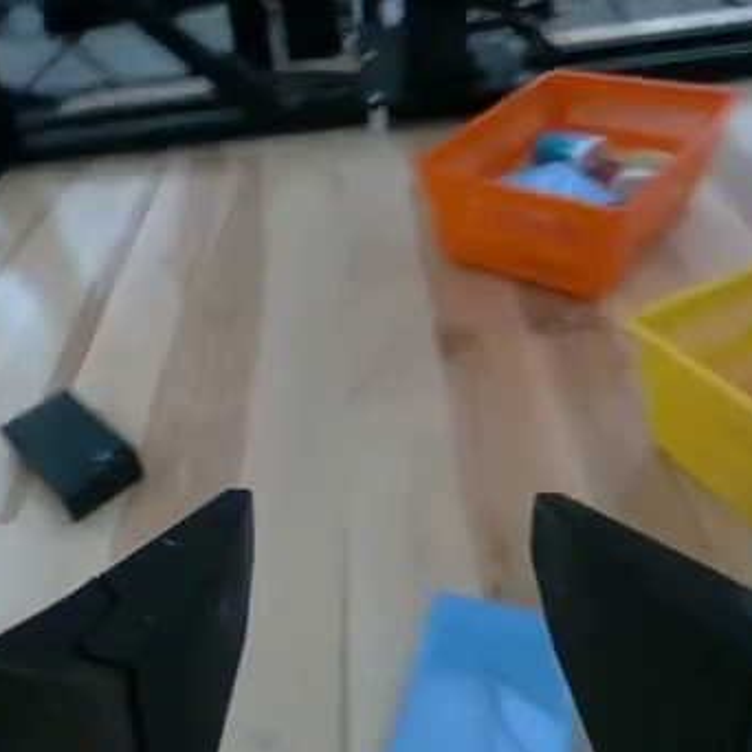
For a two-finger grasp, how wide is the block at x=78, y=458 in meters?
0.033 metres.

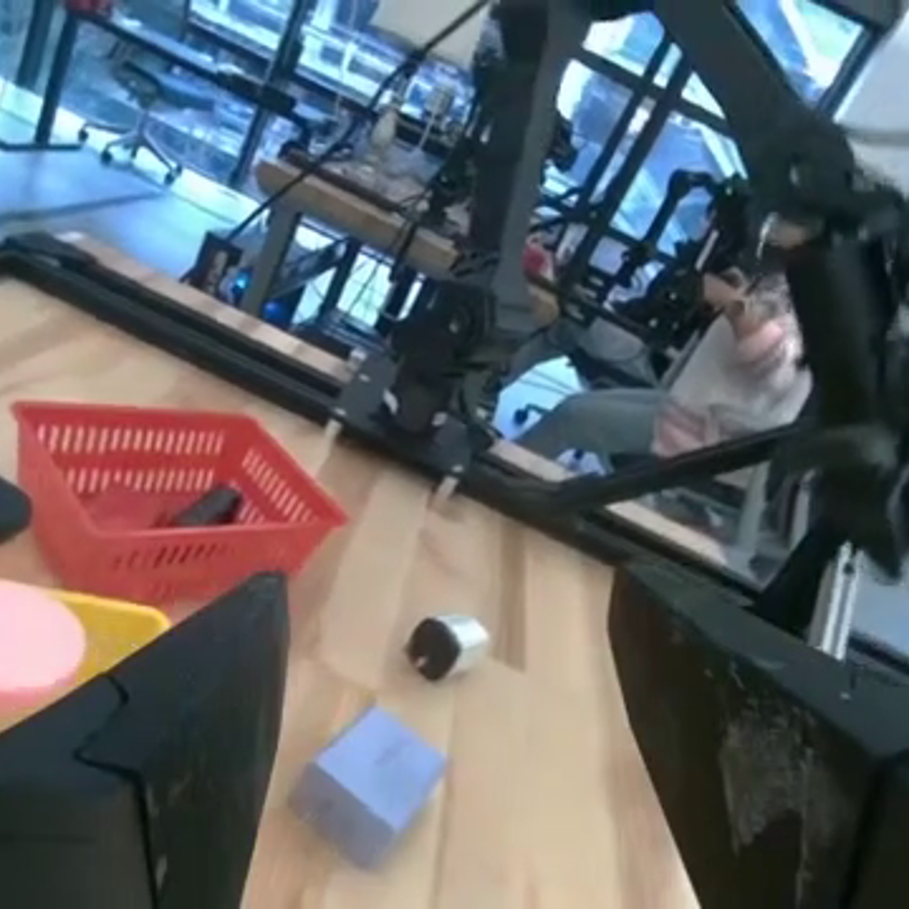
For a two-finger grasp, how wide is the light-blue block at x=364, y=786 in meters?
0.045 metres.

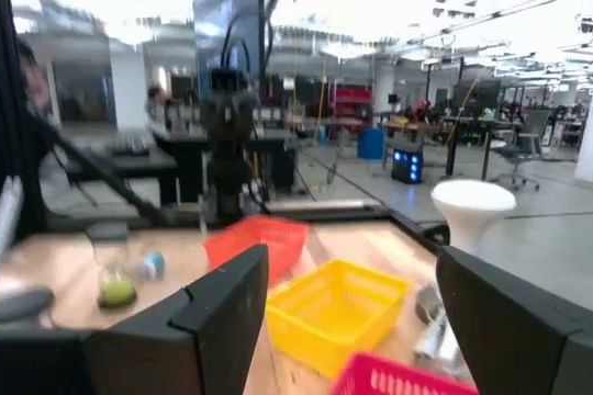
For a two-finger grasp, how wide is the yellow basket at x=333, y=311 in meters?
0.151 metres.

